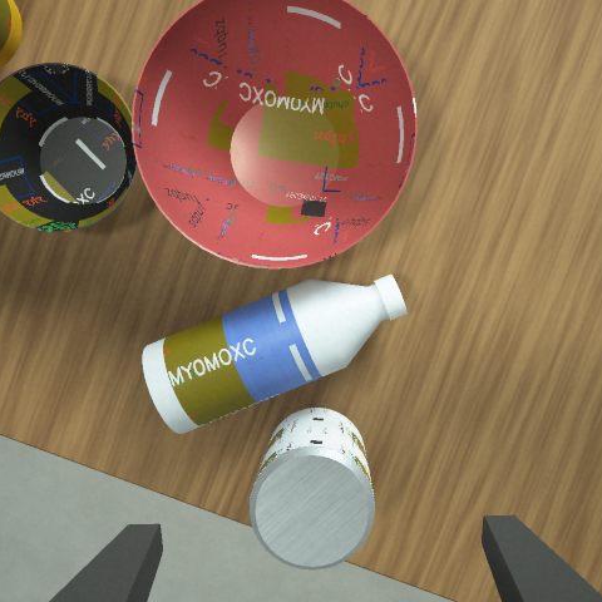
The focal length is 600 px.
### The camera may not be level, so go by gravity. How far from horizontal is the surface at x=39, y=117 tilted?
62°

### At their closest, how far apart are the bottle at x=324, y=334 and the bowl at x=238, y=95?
2.1 cm

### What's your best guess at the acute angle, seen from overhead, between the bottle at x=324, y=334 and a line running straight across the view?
22°

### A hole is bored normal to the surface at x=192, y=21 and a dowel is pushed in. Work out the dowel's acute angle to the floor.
11°

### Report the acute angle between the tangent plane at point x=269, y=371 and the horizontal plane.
23°

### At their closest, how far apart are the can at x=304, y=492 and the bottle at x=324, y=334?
2.2 cm

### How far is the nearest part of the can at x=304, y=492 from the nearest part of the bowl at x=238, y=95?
10.5 cm

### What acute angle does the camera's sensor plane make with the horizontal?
4°

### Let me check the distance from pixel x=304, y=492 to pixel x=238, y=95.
27.6 cm

